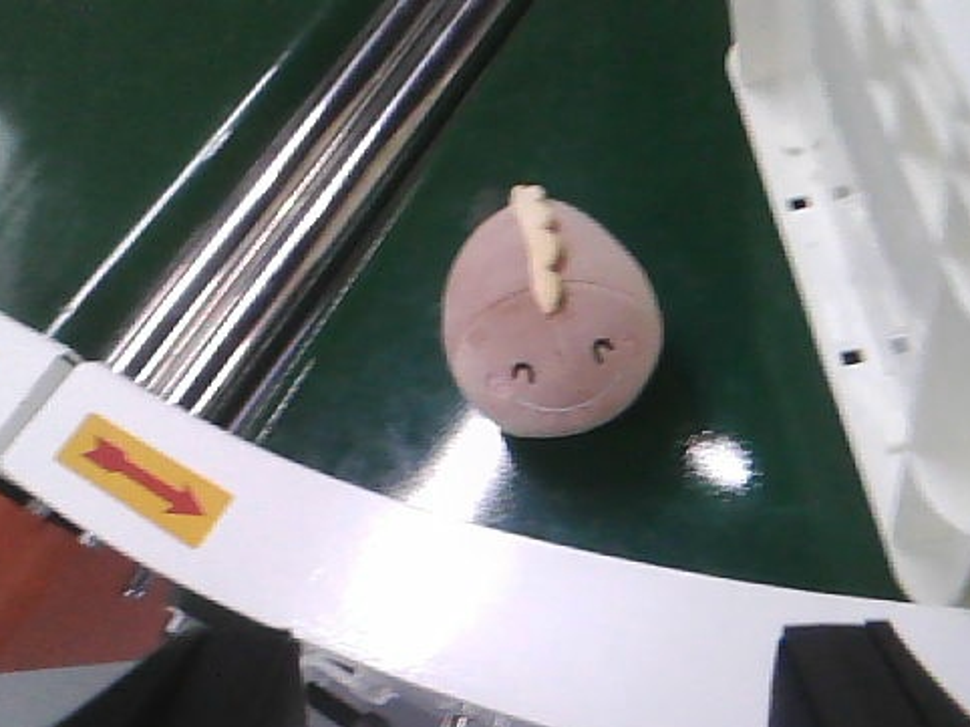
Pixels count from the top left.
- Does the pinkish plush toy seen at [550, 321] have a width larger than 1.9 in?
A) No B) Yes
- B)
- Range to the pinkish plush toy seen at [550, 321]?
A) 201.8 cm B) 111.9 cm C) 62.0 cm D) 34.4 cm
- D)
